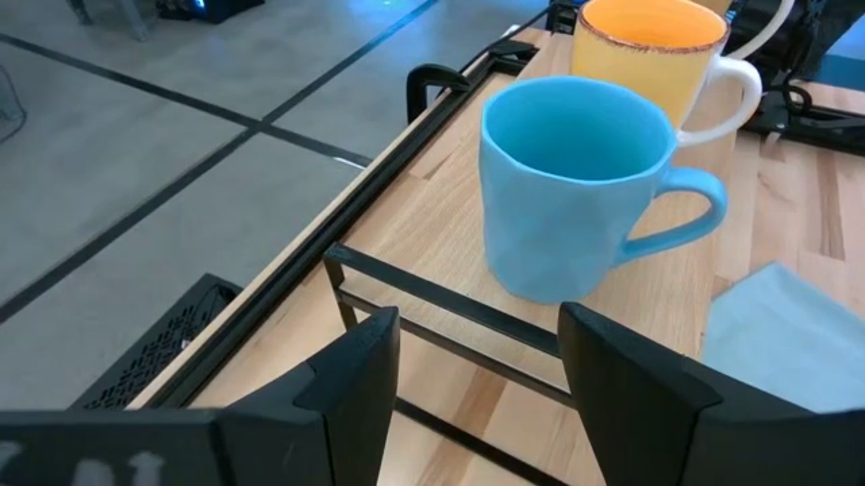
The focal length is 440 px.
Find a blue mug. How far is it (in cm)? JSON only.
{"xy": [577, 139], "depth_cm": 23.5}
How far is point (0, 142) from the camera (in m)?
2.029
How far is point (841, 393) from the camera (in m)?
0.361
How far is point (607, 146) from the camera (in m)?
0.228
